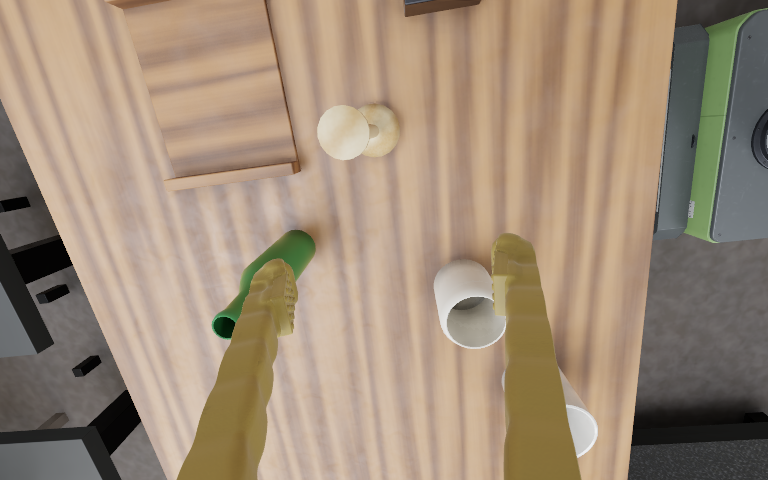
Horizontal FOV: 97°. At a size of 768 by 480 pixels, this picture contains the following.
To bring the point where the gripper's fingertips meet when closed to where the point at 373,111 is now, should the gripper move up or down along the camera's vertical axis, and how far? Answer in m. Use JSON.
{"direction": "up", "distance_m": 0.177}

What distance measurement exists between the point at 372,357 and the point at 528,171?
0.38 meters

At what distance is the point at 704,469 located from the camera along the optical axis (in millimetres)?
1133

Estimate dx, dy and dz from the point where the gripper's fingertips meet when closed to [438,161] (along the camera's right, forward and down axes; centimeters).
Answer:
(7.1, 29.5, -12.1)

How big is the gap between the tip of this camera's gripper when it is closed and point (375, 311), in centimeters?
38.5

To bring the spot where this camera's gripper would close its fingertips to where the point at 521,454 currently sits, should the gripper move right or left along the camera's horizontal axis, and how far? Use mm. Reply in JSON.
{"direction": "right", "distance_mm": 21}

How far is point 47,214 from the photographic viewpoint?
1.33m

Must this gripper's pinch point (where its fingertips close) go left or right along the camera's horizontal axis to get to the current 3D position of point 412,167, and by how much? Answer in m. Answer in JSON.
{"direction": "right", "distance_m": 0.036}

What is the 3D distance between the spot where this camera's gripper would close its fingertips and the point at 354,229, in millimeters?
336

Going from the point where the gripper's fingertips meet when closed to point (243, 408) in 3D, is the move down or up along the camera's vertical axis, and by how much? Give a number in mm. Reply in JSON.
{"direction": "down", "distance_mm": 26}

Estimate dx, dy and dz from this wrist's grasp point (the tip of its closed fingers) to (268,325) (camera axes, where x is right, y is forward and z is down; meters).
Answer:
(-0.045, -0.051, 0.016)

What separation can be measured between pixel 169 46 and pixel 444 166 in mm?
385

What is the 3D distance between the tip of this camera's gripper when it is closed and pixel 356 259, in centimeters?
34.9

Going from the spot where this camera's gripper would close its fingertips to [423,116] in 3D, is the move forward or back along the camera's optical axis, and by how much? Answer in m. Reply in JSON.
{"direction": "forward", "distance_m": 0.278}

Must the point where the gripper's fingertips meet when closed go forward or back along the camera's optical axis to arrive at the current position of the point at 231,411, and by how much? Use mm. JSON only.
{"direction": "back", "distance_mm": 92}

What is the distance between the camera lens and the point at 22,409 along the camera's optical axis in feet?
5.42

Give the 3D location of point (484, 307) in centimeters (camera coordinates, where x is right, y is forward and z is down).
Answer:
(14.9, 50.9, 10.0)

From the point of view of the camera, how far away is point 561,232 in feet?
1.60

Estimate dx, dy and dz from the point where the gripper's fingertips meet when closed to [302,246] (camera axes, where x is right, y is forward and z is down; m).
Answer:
(-0.115, 0.296, -0.006)

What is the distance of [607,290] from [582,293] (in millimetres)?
36
